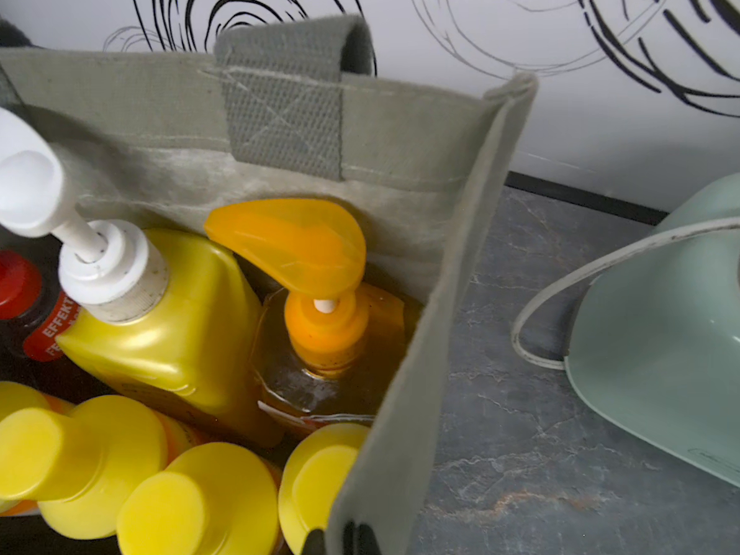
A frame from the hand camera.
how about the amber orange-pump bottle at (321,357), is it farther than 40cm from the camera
nope

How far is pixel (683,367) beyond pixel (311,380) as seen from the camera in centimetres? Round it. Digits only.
8

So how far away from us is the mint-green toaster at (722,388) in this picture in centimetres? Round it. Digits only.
25

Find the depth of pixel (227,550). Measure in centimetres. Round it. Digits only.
14

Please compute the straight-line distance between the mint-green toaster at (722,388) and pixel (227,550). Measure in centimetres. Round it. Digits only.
28

